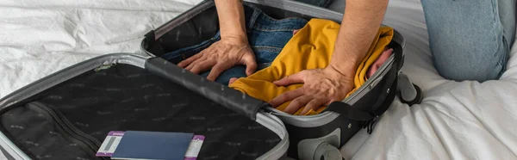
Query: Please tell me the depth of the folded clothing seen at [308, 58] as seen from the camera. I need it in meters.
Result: 1.7 metres
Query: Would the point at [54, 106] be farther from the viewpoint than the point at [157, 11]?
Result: no
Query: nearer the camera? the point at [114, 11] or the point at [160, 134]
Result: the point at [160, 134]
